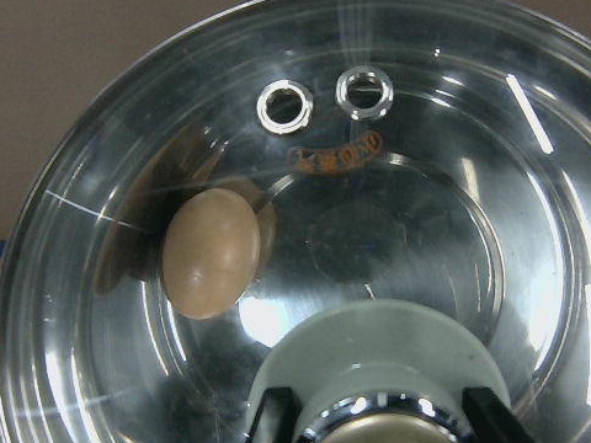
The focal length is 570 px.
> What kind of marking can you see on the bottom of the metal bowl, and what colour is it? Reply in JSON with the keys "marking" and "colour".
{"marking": "curved line of printed characters", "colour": "orange"}
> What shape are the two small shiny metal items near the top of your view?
Rings with round holes
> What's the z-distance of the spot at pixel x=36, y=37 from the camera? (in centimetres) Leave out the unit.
30.5
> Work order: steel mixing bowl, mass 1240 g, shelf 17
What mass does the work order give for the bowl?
1240 g
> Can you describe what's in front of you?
I'm looking down into a shiny, round metal container. Inside it are a brown egg, two small silver rings and an orange printed marking. A pale, rounded object and part of my gripper are at the bottom of the view.
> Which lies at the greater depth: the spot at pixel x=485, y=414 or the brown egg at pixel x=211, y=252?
brown egg at pixel x=211, y=252
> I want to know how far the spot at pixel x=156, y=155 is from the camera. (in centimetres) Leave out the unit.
20.2
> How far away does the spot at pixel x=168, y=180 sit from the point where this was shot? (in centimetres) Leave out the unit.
21.9
